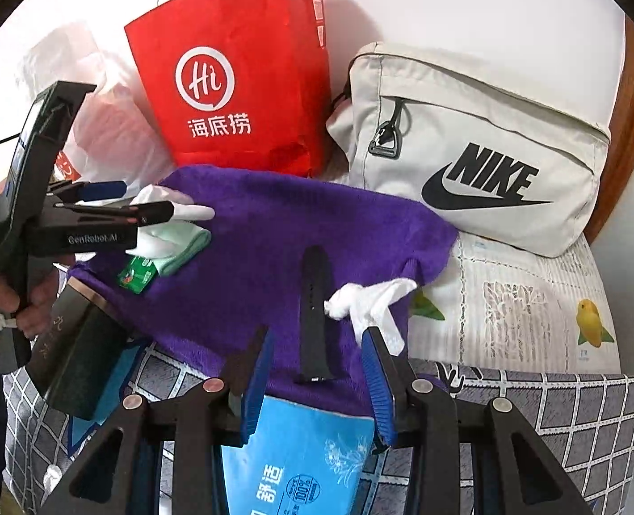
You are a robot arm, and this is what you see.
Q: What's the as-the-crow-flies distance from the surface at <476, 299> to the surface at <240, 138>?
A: 12.4 inches.
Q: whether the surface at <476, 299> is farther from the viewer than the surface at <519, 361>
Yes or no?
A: Yes.
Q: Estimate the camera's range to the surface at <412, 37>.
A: 10.3 inches.
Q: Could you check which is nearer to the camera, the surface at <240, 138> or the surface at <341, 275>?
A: The surface at <341, 275>.
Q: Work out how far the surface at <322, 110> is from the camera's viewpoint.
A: 12.2 inches.
